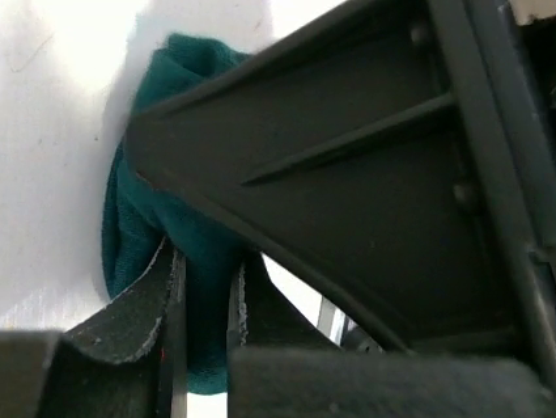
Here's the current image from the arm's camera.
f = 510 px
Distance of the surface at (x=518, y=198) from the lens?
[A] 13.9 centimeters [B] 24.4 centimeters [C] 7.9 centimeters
C
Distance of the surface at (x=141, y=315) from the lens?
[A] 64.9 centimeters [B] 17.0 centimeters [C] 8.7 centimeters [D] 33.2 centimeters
C
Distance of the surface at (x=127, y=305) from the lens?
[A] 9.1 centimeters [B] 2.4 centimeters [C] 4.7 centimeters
A
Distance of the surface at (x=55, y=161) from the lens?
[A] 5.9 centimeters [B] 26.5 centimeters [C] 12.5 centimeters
C
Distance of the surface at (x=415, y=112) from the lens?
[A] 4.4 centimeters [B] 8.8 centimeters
B
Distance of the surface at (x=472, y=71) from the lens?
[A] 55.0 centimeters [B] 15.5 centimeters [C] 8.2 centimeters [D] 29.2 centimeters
C
